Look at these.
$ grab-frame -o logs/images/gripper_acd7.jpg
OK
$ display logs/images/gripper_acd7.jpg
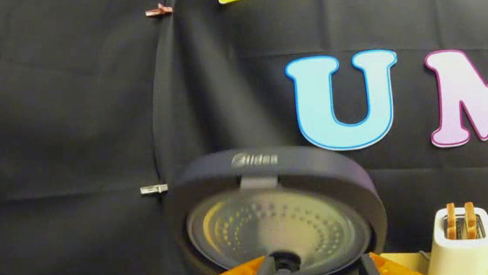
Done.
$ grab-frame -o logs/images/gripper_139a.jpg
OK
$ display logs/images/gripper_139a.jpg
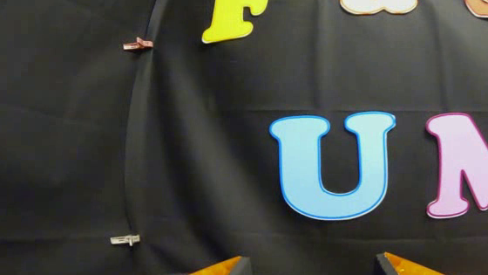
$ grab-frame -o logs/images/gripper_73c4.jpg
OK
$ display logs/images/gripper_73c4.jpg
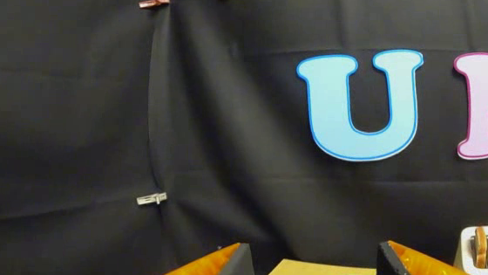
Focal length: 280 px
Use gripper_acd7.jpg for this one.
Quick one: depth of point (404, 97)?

0.686 meters.

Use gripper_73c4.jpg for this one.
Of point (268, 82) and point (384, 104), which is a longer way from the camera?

Point (268, 82).

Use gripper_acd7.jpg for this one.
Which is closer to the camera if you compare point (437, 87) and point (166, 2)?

Point (437, 87).

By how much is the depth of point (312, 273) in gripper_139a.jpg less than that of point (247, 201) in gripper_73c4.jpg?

0.130 meters.

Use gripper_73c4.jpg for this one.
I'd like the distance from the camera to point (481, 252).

0.323 meters.

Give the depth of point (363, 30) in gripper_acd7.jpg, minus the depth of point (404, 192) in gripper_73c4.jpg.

0.110 meters.

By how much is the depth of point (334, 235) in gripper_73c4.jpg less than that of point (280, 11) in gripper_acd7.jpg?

0.121 meters.

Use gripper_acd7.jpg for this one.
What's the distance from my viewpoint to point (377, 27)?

0.715 meters.

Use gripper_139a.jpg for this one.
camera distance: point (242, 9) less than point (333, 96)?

Nope.

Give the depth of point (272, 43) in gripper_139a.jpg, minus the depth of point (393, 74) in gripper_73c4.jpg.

0.176 meters.

